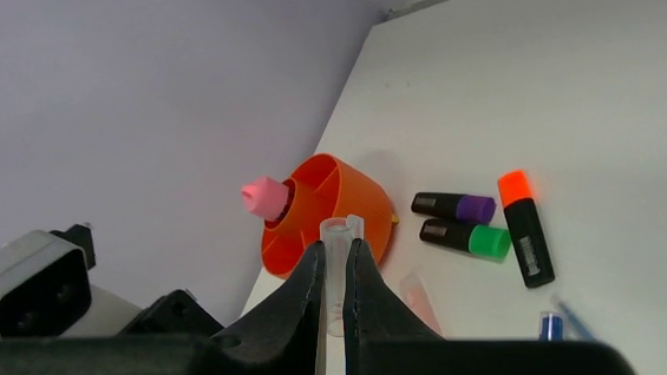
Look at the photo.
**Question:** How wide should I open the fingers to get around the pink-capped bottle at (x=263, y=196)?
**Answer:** 1.9 inches.

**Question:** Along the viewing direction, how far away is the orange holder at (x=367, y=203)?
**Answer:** 19.2 inches.

